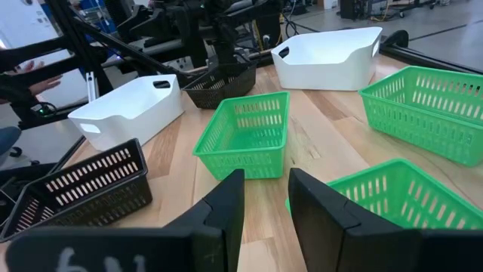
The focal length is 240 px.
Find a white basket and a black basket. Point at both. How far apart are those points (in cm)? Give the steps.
White basket: at (327, 63), depth ≈ 45.5 cm
Black basket: at (207, 91), depth ≈ 50.3 cm
Difference across the image ≈ 23.6 cm
Depth difference = 50.3 - 45.5 = 4.8 cm
Straight-line distance = sqrt(difference across the image^2 + depth difference^2) = sqrt(23.6^2 + 4.8^2) = 24.1 cm
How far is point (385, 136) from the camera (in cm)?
33.9
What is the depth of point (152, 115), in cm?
48.1
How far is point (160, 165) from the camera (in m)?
0.405
